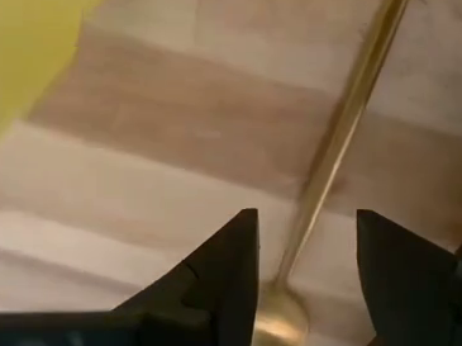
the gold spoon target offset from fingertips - 1 cm to the left, 8 cm down and 5 cm forward
